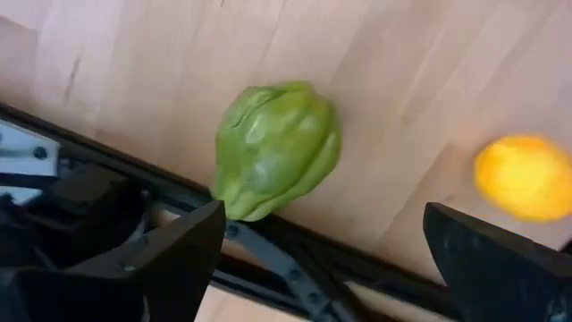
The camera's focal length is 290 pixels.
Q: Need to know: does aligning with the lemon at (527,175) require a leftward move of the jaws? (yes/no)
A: no
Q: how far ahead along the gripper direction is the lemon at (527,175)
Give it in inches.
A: 2.6 inches
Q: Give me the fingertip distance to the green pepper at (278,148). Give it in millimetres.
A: 58 millimetres
